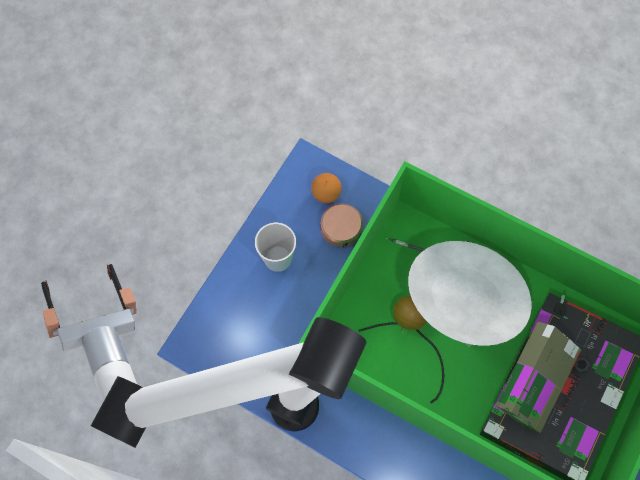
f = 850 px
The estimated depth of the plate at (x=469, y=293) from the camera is 5.2 ft.
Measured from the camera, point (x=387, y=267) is 5.6 ft away.
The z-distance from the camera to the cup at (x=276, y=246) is 5.6 ft.
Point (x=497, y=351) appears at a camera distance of 5.4 ft.
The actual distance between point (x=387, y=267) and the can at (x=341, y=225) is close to 0.4 ft.
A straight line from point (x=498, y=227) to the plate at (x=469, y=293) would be 0.5 ft long.
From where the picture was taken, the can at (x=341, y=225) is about 5.6 ft away.
